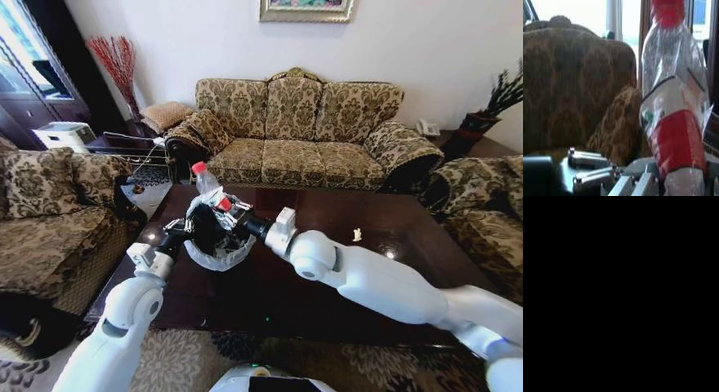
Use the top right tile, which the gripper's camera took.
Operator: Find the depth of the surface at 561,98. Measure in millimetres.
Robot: 1720 millimetres
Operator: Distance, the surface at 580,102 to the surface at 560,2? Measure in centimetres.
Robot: 236.9 centimetres
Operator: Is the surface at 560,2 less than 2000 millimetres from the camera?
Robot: Nope
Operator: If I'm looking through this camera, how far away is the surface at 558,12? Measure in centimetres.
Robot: 379.1 centimetres
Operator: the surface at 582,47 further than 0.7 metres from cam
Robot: Yep
